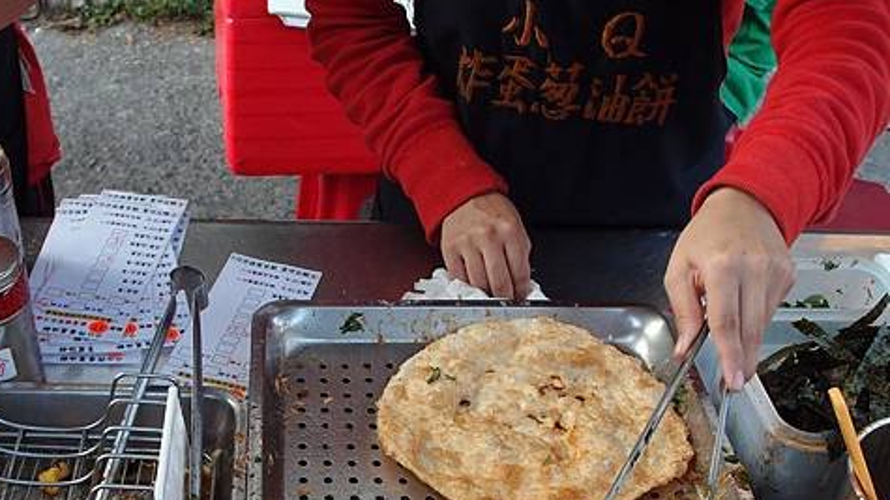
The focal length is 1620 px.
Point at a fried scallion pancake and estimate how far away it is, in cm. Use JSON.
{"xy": [529, 420], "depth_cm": 107.1}
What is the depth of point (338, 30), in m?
1.291
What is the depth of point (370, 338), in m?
1.137
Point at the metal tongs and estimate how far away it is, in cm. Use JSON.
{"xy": [628, 465], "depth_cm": 95.7}
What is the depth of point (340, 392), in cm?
109.8
